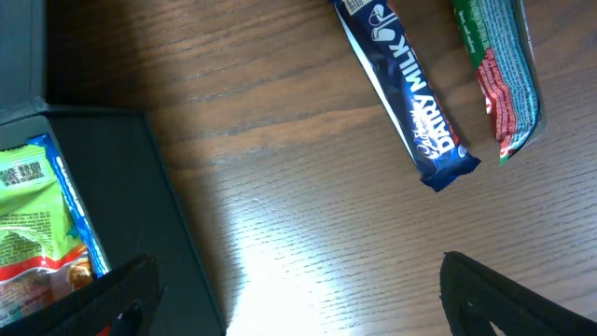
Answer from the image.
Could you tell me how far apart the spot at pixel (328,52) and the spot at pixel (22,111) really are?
6.4 inches
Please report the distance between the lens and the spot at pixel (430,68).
7.8 inches
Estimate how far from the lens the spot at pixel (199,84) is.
8.0 inches
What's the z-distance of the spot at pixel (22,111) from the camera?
5.0 inches
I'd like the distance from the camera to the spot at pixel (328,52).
7.8 inches
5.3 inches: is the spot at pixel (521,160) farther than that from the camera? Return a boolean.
True
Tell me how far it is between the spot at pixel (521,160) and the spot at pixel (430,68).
3.6 inches
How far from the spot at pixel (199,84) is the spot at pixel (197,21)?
1.6 inches
